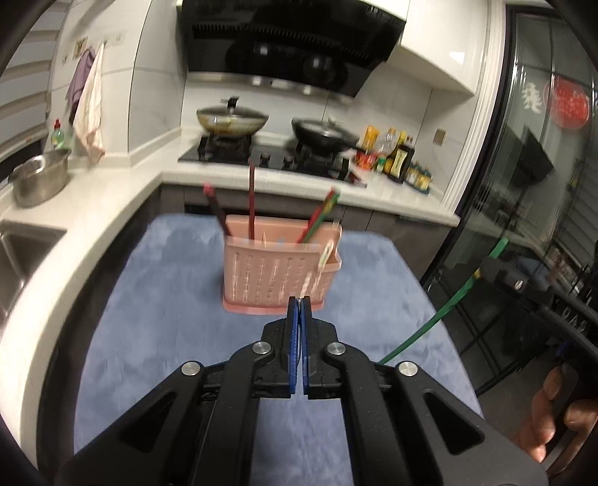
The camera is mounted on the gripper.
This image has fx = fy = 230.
Prompt: What's the depth of the spot at pixel column 264, row 117 in this frame?
A. 168.9 centimetres
B. 85.9 centimetres
C. 43.7 centimetres
Response: B

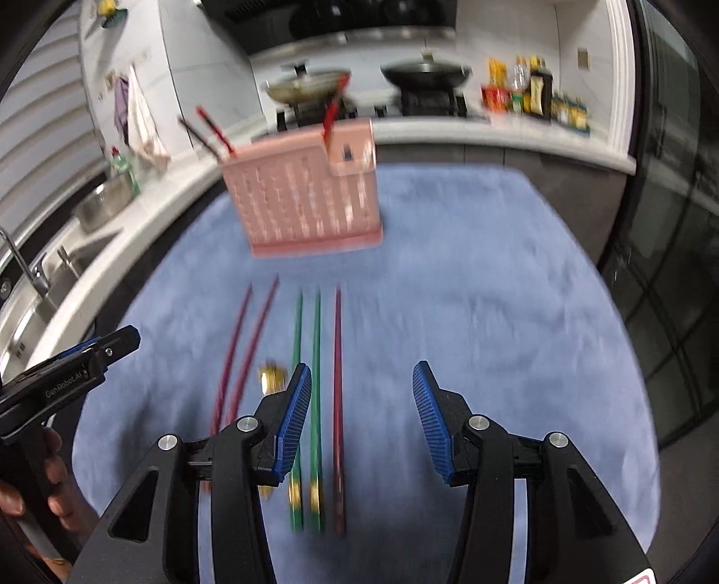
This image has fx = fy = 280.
Prompt: What's the depth of the spot at pixel column 331, row 368 in this frame?
A. 34.9 centimetres
B. 23.9 centimetres
C. 50.8 centimetres
Response: B

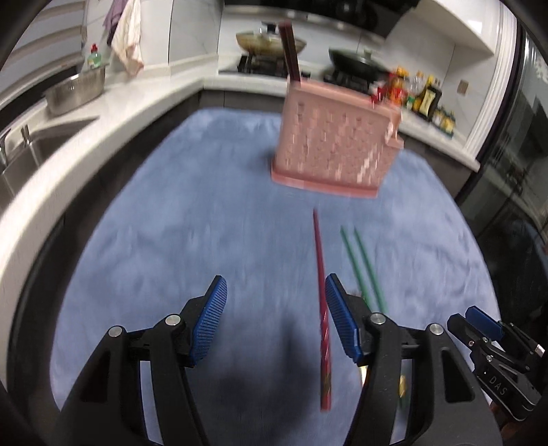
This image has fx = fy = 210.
Prompt: What's the depth of the spot at pixel column 213, row 171 in this frame?
A. 30.6 centimetres
B. 60.0 centimetres
Response: A

